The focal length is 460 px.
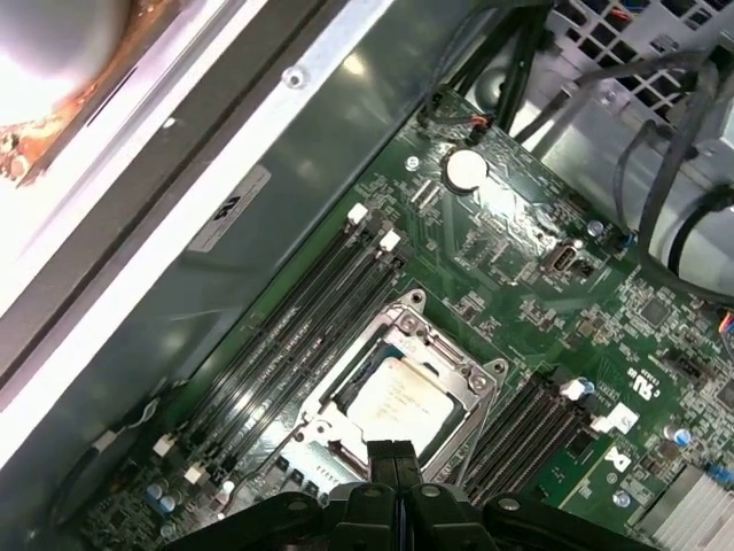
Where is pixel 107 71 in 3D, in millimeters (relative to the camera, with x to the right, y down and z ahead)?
(-148, -120, 259)

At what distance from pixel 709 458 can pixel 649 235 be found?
0.127m

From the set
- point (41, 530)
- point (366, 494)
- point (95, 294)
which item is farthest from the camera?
point (41, 530)

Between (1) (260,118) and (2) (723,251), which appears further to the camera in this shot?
(2) (723,251)

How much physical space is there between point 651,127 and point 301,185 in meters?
0.203

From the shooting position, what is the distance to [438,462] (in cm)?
23.2

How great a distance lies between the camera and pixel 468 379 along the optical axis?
229mm

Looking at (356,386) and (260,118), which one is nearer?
(260,118)

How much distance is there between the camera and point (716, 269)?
9.73 inches

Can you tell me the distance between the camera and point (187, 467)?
0.221 metres

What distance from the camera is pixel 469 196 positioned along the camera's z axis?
23.6 cm

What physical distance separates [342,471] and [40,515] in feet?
0.425

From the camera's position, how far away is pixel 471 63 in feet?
0.823

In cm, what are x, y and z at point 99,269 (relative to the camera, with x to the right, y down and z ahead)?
(-5.1, -0.2, 8.6)

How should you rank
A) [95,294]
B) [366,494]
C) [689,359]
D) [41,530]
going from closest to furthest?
[95,294] < [366,494] < [41,530] < [689,359]

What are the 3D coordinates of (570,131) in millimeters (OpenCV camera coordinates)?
(114, -82, 250)

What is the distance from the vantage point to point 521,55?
244mm

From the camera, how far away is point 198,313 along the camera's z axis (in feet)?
0.572

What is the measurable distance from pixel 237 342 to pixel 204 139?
0.164 meters

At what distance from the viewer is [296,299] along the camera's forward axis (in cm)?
23.1

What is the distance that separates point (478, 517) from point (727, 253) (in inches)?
9.33

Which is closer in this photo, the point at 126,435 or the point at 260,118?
the point at 260,118

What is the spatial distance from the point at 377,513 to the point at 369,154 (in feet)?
0.569
